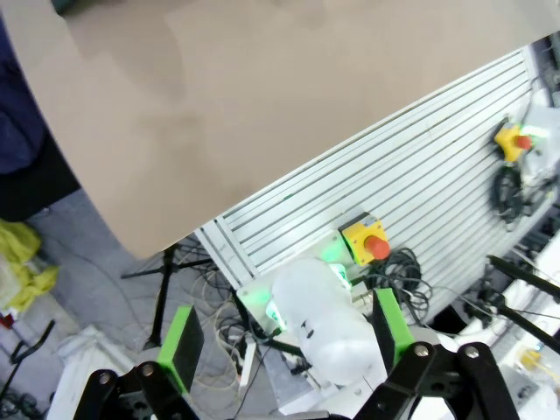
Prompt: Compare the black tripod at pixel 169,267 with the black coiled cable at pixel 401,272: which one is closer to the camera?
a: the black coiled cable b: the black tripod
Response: a: the black coiled cable

